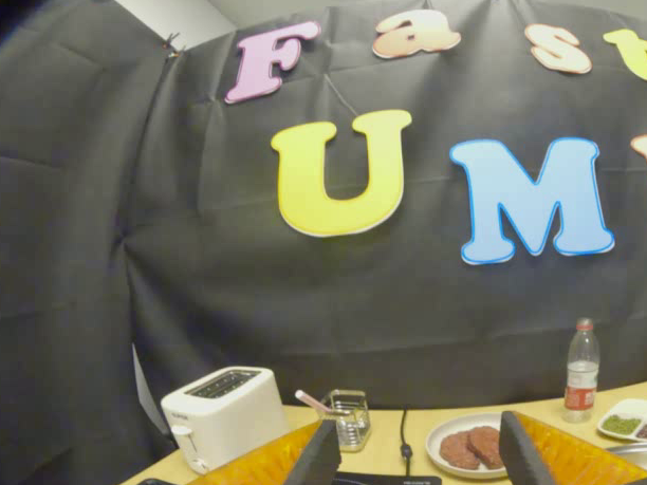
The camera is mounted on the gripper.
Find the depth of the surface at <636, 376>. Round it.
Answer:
0.48 metres
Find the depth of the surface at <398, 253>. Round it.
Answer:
0.74 metres
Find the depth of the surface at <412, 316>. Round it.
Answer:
0.71 metres
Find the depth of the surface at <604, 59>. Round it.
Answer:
0.59 metres
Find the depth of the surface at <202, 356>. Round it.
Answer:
0.86 metres
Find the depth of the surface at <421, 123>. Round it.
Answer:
0.77 metres
